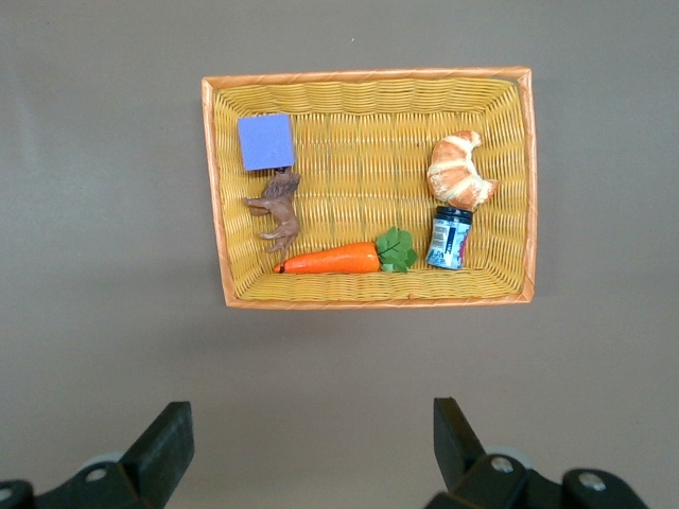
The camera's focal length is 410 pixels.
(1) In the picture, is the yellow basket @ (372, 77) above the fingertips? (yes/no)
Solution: Yes.
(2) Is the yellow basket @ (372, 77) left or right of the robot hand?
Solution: Hmm, right.
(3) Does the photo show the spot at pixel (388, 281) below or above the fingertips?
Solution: The spot at pixel (388, 281) appears above the fingertips in the photo.
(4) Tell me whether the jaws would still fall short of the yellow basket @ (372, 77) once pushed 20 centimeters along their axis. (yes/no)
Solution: yes
